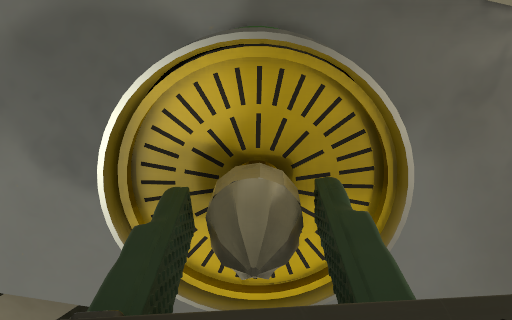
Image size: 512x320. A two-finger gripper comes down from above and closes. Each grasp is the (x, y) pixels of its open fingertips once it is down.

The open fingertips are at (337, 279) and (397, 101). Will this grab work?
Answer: No

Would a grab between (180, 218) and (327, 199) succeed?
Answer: Yes

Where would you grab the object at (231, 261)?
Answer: [[177, 209], [332, 213]]

